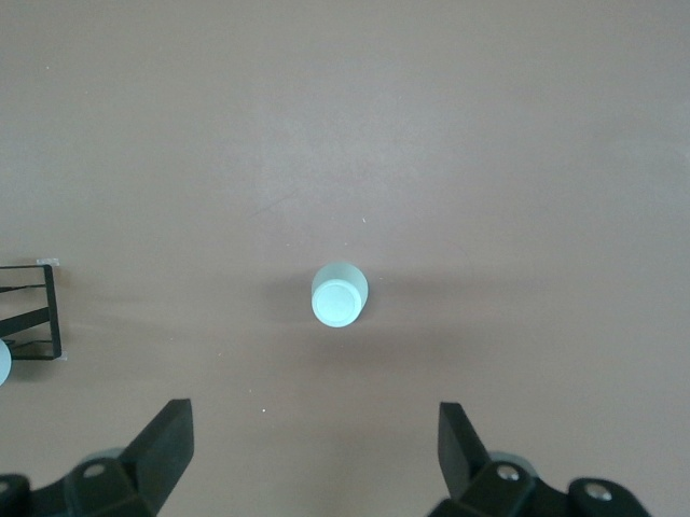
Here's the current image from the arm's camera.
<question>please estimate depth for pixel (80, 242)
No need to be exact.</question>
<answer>Maybe 22in.</answer>
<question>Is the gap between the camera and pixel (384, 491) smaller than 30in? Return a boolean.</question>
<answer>True</answer>
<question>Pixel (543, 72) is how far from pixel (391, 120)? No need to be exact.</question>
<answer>Approximately 8in.</answer>
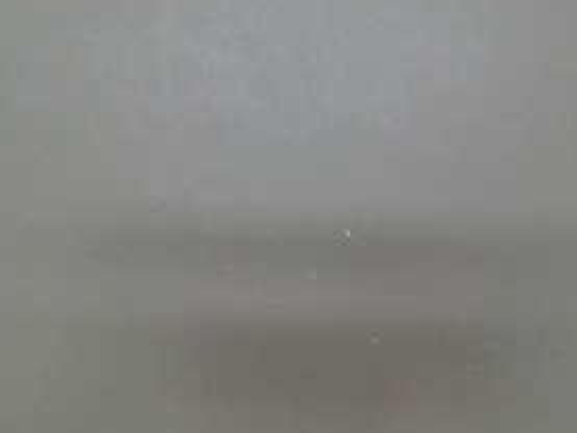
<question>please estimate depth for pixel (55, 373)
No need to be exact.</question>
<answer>Maybe 23in.</answer>
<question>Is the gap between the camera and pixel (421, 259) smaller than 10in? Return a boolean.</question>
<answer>False</answer>
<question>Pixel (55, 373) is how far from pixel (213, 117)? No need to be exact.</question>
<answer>Approximately 9in.</answer>
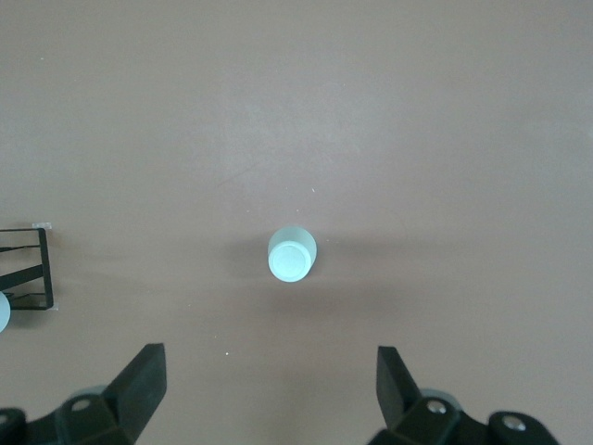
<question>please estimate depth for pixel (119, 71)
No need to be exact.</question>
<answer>Maybe 21in.</answer>
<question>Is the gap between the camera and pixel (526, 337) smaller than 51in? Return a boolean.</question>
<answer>True</answer>
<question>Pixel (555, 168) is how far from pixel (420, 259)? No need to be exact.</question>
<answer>Approximately 10in.</answer>
